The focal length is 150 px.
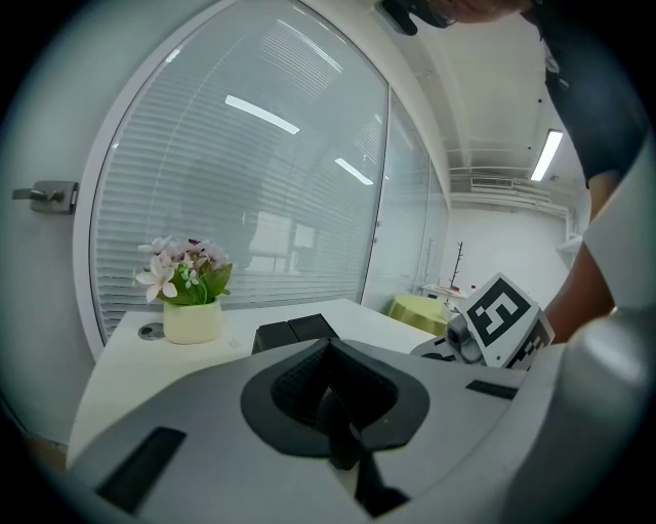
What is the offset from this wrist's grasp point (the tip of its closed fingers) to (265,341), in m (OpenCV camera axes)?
(-0.087, 0.047, 0.070)

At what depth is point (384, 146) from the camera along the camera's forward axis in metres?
0.78

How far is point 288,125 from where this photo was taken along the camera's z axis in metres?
0.41

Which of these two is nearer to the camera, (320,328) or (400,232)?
(320,328)

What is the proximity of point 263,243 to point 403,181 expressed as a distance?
1.08m

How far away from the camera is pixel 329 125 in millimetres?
507

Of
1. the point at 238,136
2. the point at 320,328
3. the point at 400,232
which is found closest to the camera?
the point at 320,328

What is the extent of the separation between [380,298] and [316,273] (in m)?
0.62

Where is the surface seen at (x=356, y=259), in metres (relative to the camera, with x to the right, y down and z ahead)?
(0.149, -0.023, 0.780)

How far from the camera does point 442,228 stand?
7.521 ft

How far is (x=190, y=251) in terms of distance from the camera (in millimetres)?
235

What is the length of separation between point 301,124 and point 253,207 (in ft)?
1.17

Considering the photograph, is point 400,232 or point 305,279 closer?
point 305,279

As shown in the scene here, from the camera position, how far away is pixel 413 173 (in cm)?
111.7

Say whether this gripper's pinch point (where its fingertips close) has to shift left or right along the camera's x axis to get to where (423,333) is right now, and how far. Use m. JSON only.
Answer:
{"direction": "right", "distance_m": 0.340}

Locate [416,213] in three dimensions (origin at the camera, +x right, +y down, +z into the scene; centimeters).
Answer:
(81.9, -46.4, 126.3)

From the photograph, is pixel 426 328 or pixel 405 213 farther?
pixel 405 213

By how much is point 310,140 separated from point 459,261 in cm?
342.0

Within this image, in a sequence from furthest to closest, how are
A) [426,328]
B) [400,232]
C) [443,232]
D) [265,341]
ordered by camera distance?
[443,232]
[400,232]
[426,328]
[265,341]

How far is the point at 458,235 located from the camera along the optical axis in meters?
2.57

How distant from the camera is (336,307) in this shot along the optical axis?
60.8 centimetres

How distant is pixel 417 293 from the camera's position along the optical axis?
1716 mm

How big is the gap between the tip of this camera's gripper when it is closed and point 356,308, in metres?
0.56

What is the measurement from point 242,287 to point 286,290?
0.516 ft

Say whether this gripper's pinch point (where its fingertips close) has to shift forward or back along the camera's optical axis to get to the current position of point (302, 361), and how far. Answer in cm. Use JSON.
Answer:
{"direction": "back", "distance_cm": 3.7}

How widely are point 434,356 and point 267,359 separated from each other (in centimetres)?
19.2

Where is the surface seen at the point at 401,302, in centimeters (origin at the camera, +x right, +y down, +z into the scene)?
(52.3, 27.2, 101.3)
